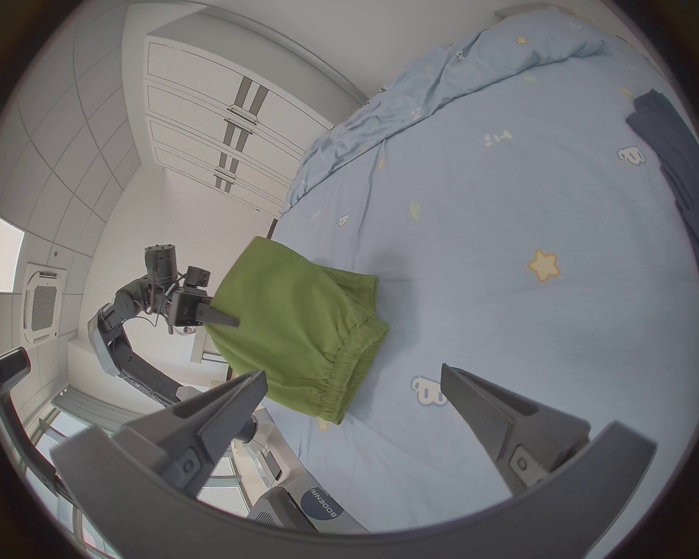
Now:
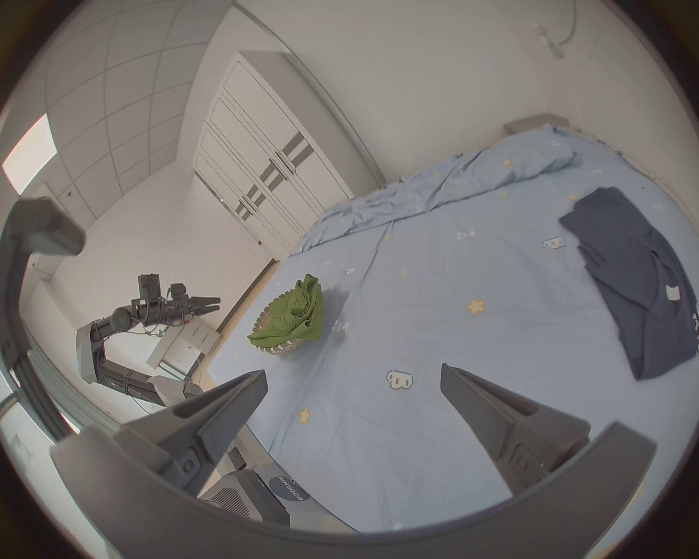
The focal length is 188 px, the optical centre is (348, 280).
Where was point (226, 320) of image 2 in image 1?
hidden
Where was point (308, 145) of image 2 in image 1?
[261, 87]
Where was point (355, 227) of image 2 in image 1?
[340, 161]
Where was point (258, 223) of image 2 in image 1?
[242, 190]
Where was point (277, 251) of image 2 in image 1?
[275, 212]
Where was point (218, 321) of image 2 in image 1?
hidden
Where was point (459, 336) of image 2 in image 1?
[520, 323]
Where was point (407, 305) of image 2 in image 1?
[429, 266]
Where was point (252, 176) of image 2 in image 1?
[216, 144]
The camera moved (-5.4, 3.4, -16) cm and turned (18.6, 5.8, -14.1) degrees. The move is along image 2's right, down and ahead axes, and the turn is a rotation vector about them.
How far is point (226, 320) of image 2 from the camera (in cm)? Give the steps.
Same point in image 1: hidden, so can't triangulate
Estimated depth ≈ 294.7 cm
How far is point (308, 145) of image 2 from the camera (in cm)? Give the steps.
Same point in image 1: (261, 87)
Lens distortion: too large to triangulate
Estimated depth ≈ 119.3 cm
